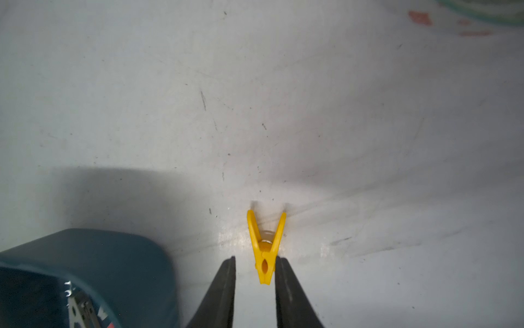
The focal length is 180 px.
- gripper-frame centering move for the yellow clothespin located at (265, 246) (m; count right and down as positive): 0.01, 0.03
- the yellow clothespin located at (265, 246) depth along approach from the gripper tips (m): 0.04
